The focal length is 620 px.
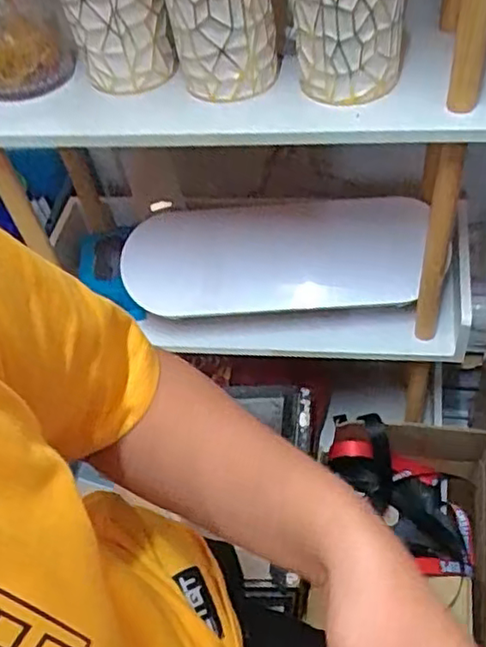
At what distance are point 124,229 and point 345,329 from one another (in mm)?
416

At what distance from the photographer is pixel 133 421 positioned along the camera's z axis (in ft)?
1.179

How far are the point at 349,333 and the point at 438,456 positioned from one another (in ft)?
0.856

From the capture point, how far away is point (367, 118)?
64.7 centimetres

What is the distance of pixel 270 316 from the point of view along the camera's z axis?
859 millimetres

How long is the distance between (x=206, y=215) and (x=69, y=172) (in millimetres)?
228

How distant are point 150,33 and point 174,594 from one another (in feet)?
1.976

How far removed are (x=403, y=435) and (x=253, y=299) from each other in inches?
12.79

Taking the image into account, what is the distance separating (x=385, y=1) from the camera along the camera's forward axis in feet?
2.266

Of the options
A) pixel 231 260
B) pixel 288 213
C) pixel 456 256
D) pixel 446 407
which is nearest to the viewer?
pixel 456 256

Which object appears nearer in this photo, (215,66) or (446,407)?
(215,66)

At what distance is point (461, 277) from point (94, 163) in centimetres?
69.3

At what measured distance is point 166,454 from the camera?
1.152 feet

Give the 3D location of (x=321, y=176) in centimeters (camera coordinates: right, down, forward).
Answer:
(13.9, -24.7, 111.5)

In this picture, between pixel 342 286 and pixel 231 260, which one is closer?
pixel 342 286

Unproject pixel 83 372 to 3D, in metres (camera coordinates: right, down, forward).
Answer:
(-0.078, 0.026, 0.316)

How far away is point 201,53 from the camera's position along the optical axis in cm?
70.0

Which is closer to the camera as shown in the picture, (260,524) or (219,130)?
(260,524)

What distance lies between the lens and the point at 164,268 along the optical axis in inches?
41.62

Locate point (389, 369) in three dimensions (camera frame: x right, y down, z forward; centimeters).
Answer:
(26.0, 8.2, 108.2)

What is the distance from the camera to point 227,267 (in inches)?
40.25

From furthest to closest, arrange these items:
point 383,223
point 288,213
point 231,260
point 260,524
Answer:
point 231,260, point 288,213, point 383,223, point 260,524

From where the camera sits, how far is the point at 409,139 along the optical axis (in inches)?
24.62
